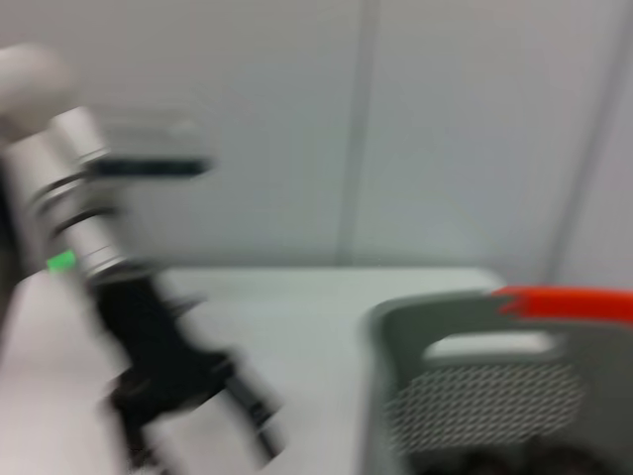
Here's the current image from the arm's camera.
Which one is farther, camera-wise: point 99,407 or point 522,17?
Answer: point 522,17
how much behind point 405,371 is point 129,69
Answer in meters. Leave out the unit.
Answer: 0.171
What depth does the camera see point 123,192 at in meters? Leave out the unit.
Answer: 0.696
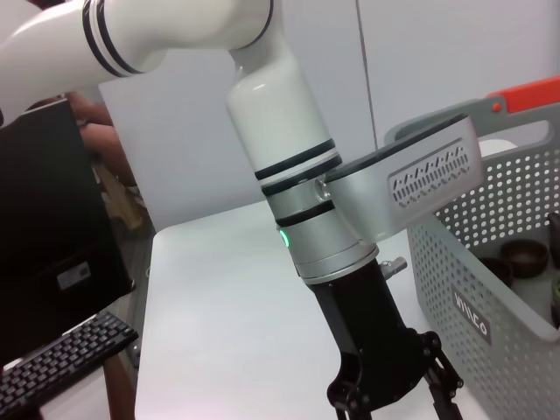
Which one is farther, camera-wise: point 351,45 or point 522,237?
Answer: point 351,45
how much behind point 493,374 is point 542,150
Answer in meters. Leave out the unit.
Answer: 0.160
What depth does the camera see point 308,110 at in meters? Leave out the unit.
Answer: 0.348
